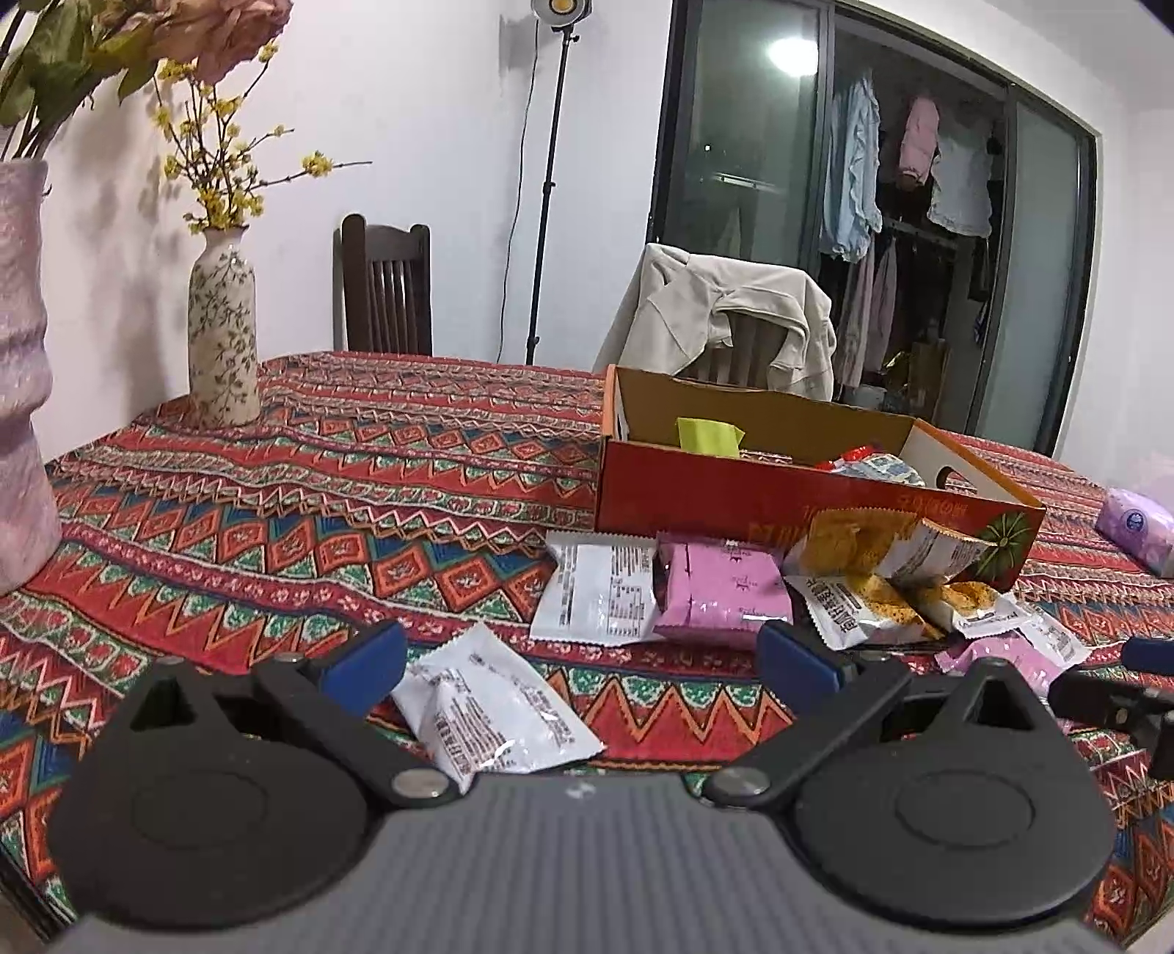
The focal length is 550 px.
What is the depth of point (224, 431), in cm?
42.9
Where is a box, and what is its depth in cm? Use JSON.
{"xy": [654, 488], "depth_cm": 30.2}
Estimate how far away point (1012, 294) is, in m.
1.889
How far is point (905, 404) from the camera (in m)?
3.560
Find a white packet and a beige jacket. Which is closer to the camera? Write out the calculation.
White packet: pixel (596, 597), depth: about 26.1 cm
Beige jacket: pixel (679, 303), depth: about 125.0 cm
Compare the depths: 26.1 < 125.0
Closer to the camera: white packet
